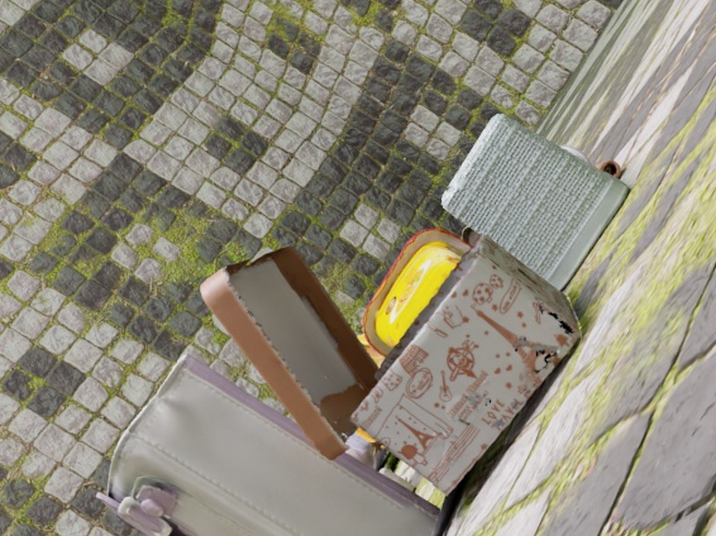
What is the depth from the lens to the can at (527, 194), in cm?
103.2
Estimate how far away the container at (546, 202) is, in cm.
86.8
